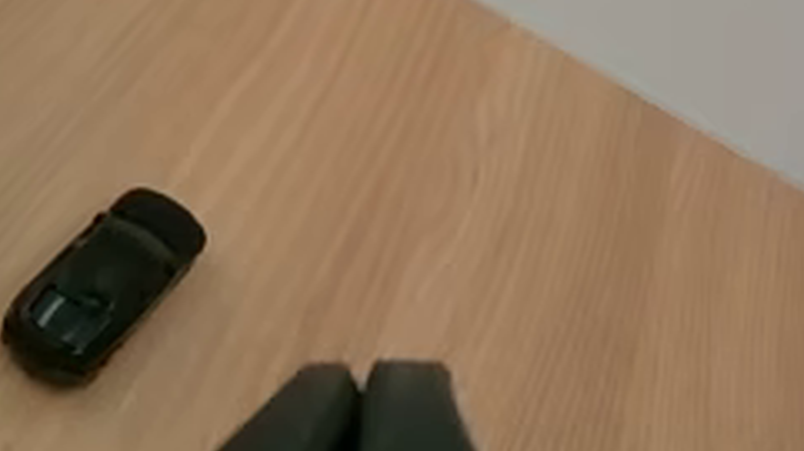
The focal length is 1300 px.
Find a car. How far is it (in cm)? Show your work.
Pixel: (101, 288)
Edge pixels: (61, 250), (138, 319)
Span in the image = √((138 − 61)² + (319 − 250)²) = 103 px
True span ≈ 2.7 cm
Distance from the camera = focal length × true span / span in the image = 1300 × 2.7 / 103 = 34.1 cm
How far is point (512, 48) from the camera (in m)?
0.520
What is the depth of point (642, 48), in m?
0.530
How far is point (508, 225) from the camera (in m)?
0.449
